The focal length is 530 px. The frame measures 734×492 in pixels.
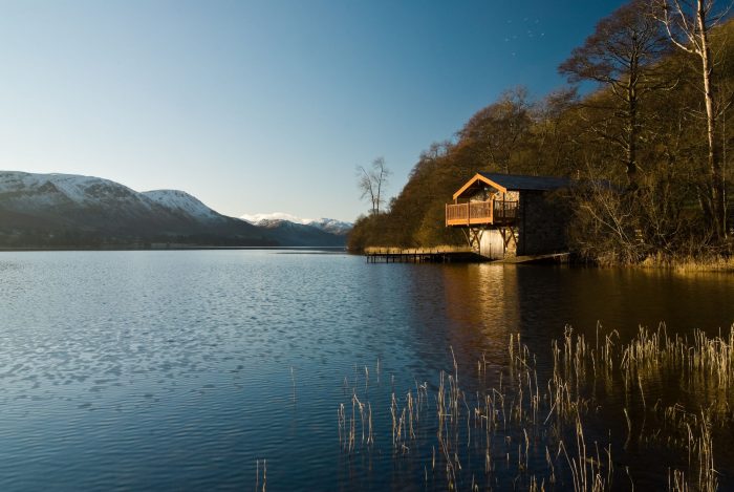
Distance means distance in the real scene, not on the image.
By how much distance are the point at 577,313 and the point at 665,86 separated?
27.0 meters

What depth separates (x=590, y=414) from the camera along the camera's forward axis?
894cm

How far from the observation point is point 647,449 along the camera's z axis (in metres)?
7.44

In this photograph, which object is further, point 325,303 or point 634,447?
point 325,303

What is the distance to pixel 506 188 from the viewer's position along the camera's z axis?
44000 mm

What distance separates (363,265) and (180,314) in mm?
34388

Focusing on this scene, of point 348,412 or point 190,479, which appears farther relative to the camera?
point 348,412

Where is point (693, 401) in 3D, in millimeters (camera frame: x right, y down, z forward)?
(5822, 2766, 9422)

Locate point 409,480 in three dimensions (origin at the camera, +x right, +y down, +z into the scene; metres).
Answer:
(0.54, 2.98, 6.70)

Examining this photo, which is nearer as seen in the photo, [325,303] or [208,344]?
[208,344]

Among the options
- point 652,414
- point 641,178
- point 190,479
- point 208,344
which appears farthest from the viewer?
point 641,178

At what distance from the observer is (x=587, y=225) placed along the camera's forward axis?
42.9 m

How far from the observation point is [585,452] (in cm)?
732

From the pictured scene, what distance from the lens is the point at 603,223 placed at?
4128 centimetres

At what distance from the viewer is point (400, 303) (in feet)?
80.6

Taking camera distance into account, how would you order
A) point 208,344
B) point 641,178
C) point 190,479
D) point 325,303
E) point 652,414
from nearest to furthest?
point 190,479
point 652,414
point 208,344
point 325,303
point 641,178

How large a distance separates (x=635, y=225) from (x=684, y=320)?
2432 centimetres

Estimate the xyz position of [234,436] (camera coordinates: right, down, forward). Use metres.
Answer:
(-2.10, 3.02, 8.35)

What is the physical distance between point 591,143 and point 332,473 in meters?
47.4

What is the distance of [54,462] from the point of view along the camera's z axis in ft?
24.7

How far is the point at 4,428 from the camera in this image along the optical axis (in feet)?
29.2

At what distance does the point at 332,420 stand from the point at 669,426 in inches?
212

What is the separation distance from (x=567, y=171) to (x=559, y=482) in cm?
5586
